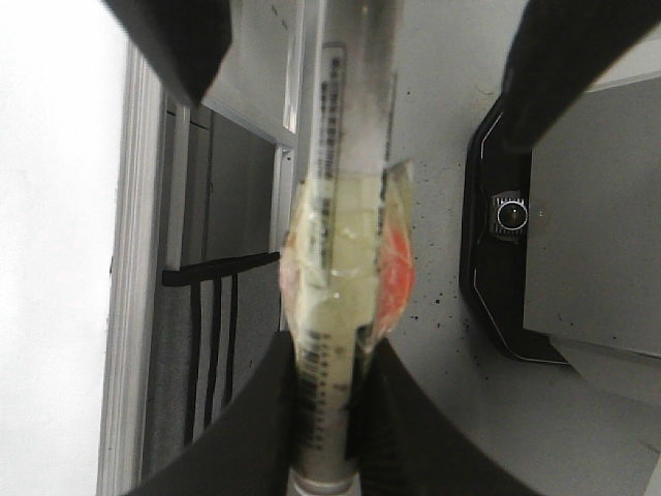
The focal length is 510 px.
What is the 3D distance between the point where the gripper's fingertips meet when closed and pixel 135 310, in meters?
0.17

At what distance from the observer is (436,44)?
1.02 meters

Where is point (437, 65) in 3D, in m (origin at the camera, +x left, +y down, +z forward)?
(-0.211, -0.322, 1.018)

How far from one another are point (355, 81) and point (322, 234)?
0.084ft

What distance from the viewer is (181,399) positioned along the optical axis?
1.266 ft

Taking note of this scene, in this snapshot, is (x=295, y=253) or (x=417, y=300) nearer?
(x=295, y=253)

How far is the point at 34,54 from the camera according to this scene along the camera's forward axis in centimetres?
22.6

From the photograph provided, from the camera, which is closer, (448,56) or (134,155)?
(134,155)

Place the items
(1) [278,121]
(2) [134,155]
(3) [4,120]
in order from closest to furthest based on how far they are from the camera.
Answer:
(3) [4,120] → (2) [134,155] → (1) [278,121]

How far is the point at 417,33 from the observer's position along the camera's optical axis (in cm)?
102.8

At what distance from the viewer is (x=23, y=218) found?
22.6cm

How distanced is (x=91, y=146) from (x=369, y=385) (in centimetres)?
20.5

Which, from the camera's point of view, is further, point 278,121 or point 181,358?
point 278,121

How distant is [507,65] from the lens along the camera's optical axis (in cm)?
8.3

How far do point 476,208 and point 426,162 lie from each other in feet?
0.52

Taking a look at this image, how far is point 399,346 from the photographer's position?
3.386ft

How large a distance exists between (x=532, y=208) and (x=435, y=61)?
38.6 cm

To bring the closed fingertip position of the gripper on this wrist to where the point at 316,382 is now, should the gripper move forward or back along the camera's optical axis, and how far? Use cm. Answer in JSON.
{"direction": "back", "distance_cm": 2.4}

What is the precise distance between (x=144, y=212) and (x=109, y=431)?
11.1 centimetres

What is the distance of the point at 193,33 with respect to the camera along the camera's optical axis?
8.3 cm

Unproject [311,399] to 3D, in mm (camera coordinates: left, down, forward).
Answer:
(4, 31, 93)

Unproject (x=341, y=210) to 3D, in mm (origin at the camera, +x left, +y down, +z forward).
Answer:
(-2, -3, 85)

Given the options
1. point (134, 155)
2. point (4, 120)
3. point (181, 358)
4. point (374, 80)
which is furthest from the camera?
point (181, 358)

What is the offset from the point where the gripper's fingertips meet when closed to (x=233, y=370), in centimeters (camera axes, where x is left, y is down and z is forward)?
(9.3, 10.5, 37.5)

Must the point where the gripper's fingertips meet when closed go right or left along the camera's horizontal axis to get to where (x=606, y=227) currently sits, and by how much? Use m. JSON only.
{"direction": "right", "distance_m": 0.331}

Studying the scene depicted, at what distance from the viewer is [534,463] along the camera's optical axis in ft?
3.24

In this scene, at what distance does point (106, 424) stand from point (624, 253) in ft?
1.82
